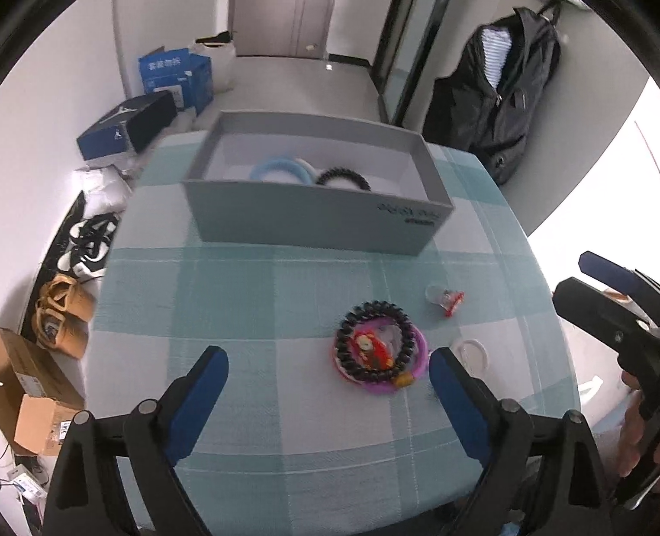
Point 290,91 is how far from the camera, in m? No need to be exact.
1.28
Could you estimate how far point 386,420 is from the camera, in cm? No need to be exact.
15
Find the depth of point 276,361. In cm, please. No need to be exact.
16
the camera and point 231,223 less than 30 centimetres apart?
Yep
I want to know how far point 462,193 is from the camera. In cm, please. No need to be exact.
28
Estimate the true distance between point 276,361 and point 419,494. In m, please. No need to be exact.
0.14
